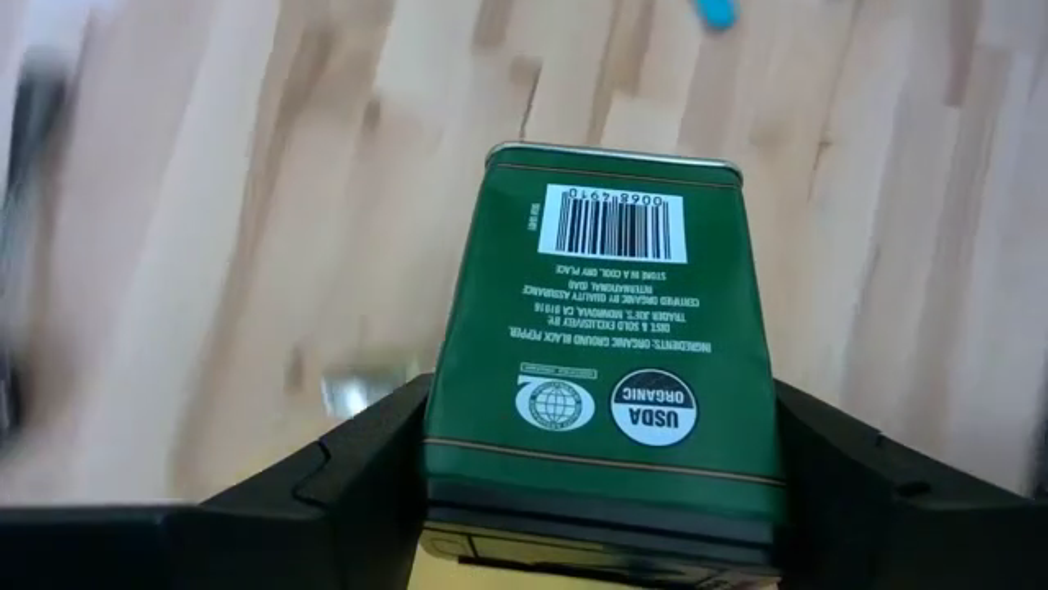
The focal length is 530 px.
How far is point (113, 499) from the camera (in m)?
0.263
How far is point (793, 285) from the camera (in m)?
0.314
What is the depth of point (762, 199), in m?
0.314
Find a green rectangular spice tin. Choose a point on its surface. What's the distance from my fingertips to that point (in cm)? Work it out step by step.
Where the fingertips would meet: at (578, 393), depth ≈ 11.0 cm
Green rectangular spice tin: at (601, 449), depth ≈ 7.7 cm
Ahead = object depth - fingertip depth = 7.7 - 11.0 = -3.3 cm
Right of the fingertips ≈ 0.0 cm
Down from the fingertips ≈ 0.3 cm
Total distance = √(ahead² + right² + down²) = √((-3.3)² + 0.0² + 0.3²) = 3.3 cm
